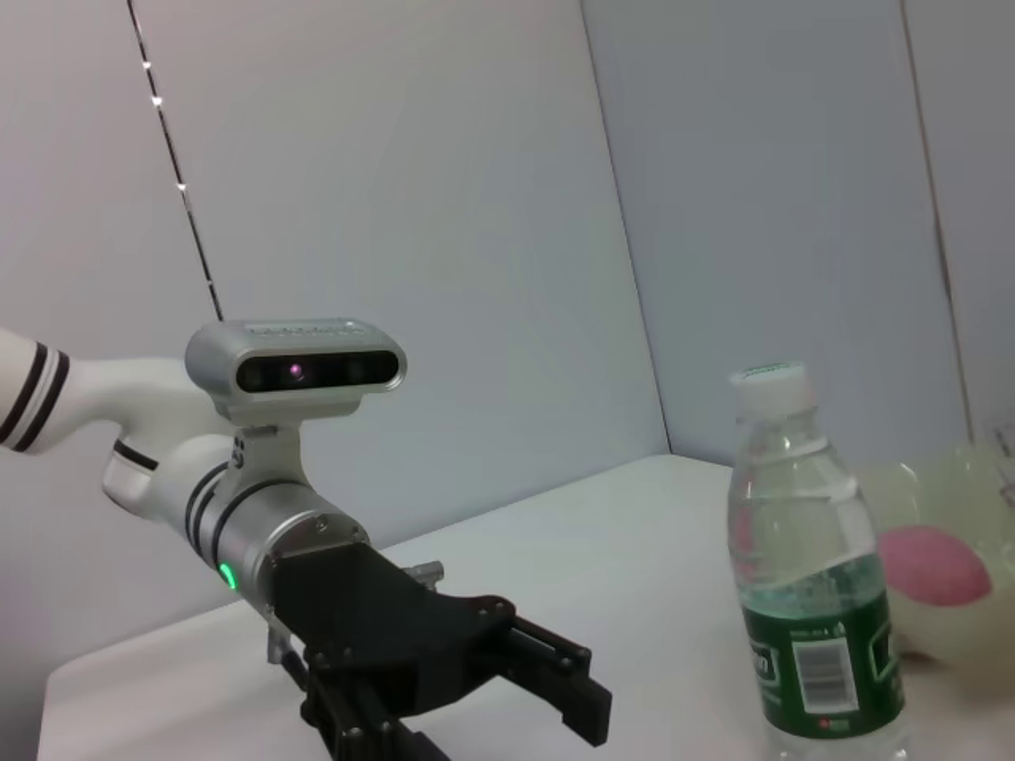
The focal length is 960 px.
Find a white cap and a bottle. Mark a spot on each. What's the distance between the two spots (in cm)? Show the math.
White cap: at (773, 392), depth ≈ 38.0 cm
Bottle: at (809, 574), depth ≈ 38.6 cm
Difference in the image plane ≈ 7.5 cm
Depth difference = 38.6 − 38.0 = 0.6 cm
Straight-line distance = √(difference in the image plane² + depth difference²) = √(7.5² + 0.6²) = 7.5 cm
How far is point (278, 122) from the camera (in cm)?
82.2
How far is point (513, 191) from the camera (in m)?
0.909
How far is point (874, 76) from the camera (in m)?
0.623
